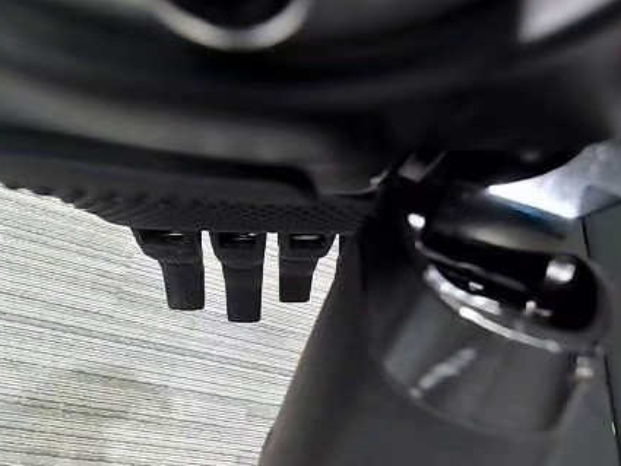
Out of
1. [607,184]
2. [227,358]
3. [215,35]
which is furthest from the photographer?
[227,358]

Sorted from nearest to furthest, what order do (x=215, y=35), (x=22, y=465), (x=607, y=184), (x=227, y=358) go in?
(x=215, y=35)
(x=607, y=184)
(x=22, y=465)
(x=227, y=358)

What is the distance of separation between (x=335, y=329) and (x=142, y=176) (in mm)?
40

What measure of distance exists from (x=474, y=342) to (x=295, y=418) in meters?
0.041

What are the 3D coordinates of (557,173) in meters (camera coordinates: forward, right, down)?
(0.069, 0.037, -0.009)

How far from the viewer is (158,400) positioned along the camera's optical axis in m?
0.578

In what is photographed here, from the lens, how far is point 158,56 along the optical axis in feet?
0.164

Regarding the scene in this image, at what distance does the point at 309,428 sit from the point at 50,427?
58.0cm

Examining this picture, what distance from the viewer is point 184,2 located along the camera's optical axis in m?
0.047

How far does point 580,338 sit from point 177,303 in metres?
0.145

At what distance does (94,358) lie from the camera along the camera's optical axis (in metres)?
0.564

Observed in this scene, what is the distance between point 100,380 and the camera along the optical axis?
558 mm

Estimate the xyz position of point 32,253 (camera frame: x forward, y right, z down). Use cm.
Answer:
(57.3, -36.0, 2.8)

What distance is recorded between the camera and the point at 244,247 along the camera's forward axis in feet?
0.431

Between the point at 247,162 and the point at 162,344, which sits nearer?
the point at 247,162

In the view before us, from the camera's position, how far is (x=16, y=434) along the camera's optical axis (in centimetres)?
50.2

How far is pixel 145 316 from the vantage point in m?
0.609

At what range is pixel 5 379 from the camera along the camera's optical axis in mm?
516

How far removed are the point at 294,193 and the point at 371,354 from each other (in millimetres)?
28

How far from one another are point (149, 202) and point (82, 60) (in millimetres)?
28

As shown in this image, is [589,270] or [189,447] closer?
[589,270]

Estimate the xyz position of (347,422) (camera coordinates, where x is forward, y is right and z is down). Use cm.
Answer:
(7.1, 0.6, 3.2)

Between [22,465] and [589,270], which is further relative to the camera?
[22,465]
